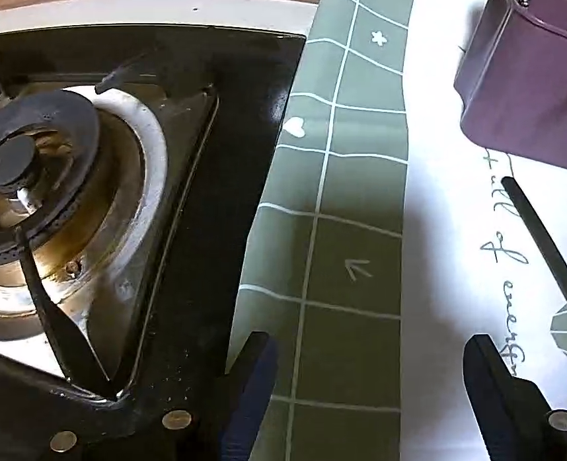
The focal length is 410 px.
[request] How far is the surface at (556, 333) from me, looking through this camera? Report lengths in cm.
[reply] 18.6 cm
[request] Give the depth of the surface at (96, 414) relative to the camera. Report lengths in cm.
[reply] 16.0 cm
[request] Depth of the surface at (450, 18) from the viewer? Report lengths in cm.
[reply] 29.5 cm
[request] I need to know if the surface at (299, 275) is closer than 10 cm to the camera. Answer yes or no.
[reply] no
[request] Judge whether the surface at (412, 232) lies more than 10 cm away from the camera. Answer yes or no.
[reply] yes
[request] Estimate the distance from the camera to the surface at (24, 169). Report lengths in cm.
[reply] 18.6 cm
